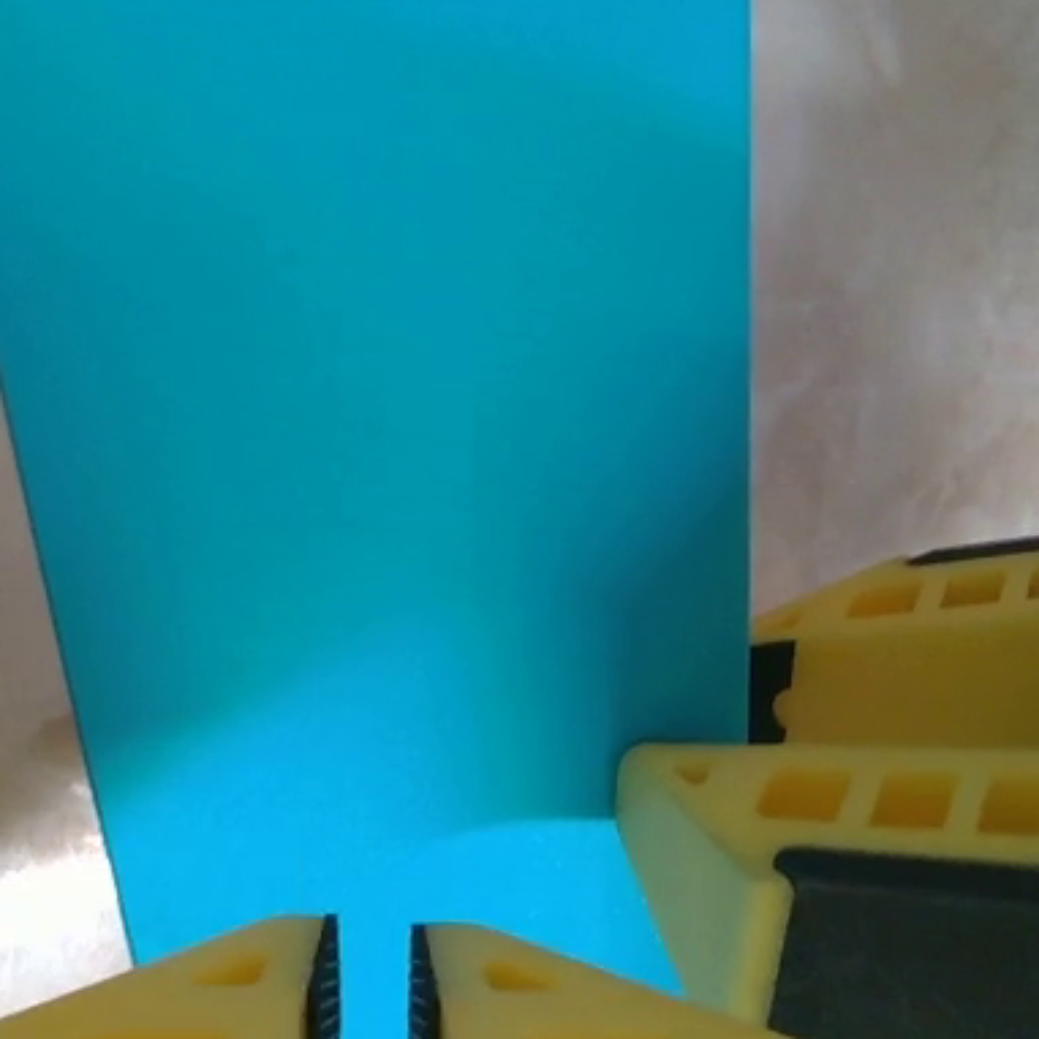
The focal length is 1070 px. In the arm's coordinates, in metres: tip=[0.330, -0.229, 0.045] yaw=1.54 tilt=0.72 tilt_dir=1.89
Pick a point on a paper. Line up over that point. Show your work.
Paper: at (365, 259)
Where the gripper would land: (196, 843)
Error right in the picture ≈ 0.021 m
Error up in the picture ≈ 0.063 m
Picture right, in the arm's axes = (cos(yaw), sin(yaw)) = (cos(1.54), sin(1.54)) = (0.031, 1.000)
Picture up, in the arm's axes = (-sin(yaw), cos(yaw)) = (-1.000, 0.031)
Move = error right × picture right + error up × picture up = 0.021 × (0.031, 1.000) + 0.063 × (-1.000, 0.031) = (-0.062, 0.023) m
New position = tip + move = (0.330, -0.229) + (-0.062, 0.023) = (0.268, -0.206) m
Length of the move = √((-0.062)² + 0.023²) = 0.066 m
Lined up to begin with (within 0.02 m)? 0.066 ≥ 0.02, so no
